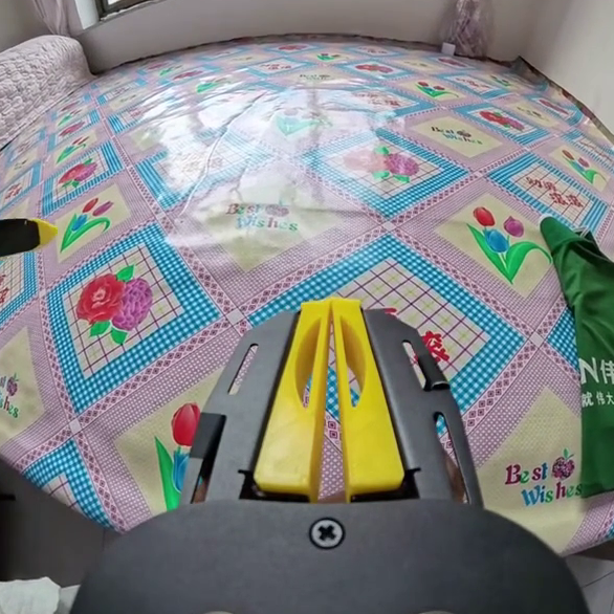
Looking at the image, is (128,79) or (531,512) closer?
(531,512)

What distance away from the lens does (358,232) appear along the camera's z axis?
488 millimetres

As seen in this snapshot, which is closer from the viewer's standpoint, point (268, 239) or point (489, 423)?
point (489, 423)

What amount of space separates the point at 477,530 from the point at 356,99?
105.8 cm

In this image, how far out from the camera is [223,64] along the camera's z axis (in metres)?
1.174

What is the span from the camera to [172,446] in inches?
13.06

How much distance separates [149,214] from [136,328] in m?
0.271

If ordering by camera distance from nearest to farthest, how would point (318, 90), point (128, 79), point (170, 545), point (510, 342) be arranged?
point (170, 545) < point (510, 342) < point (318, 90) < point (128, 79)

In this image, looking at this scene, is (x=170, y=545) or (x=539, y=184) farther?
(x=539, y=184)

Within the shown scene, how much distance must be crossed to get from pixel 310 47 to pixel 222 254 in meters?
1.583

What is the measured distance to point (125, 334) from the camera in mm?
414

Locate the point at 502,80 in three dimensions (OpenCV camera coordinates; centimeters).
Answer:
(99.5, -121.2, 105.4)

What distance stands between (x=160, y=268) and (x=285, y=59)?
132.0cm

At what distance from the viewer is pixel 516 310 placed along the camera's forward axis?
15.15 inches

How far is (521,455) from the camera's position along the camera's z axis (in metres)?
0.284

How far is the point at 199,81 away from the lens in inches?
41.02

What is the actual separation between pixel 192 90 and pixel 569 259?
135.9cm

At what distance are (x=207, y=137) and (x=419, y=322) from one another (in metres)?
0.725

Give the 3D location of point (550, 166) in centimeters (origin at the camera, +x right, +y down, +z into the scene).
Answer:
(68.4, -41.0, 59.9)

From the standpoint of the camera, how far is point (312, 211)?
0.521 metres

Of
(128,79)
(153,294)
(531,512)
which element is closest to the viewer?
(531,512)

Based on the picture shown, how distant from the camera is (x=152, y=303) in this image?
1.442 ft

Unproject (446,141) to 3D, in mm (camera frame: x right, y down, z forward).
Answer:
(360, -439, 650)
